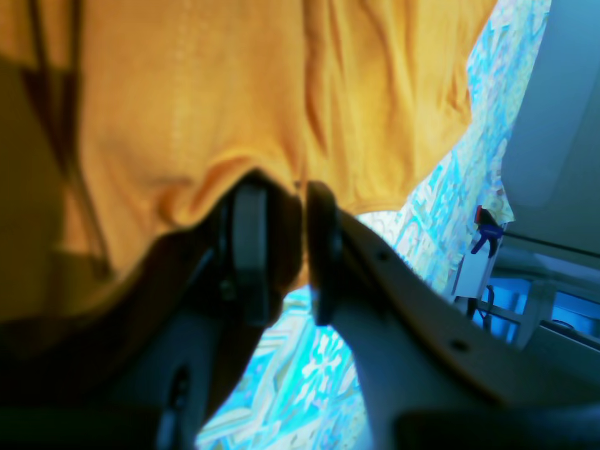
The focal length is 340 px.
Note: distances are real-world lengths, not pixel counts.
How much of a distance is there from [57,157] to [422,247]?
0.364 meters

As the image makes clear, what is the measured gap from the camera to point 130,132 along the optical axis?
74 mm

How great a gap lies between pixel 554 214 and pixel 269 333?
72.2 centimetres

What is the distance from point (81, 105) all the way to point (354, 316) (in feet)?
0.250

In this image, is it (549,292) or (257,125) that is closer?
(257,125)

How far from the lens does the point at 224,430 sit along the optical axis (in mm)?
152

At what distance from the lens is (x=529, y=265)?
2145mm

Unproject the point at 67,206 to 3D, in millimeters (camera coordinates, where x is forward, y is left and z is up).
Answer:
(72, 51, 4)

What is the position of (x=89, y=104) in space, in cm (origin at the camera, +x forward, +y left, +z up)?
(6.8, 4.3, 2.5)

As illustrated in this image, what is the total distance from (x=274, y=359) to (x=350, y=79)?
13.5 cm

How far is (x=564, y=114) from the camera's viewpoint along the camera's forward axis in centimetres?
61.8

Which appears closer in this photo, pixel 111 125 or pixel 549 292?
pixel 111 125

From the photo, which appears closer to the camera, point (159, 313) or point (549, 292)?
point (159, 313)

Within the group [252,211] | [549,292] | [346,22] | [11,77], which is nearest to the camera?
[11,77]

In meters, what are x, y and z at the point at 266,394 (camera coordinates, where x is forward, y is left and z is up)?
(0.176, 0.018, -0.088)

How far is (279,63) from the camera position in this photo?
4.00 inches

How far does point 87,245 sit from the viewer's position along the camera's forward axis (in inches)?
2.99

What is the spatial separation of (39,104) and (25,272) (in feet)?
0.117

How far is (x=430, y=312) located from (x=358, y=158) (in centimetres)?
10.4

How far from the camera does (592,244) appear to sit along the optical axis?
2.180 feet

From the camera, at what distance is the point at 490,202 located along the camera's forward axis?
729mm

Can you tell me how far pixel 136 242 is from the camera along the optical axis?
0.083 metres

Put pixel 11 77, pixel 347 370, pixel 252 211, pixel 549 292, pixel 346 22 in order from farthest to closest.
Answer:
pixel 549 292
pixel 347 370
pixel 346 22
pixel 252 211
pixel 11 77
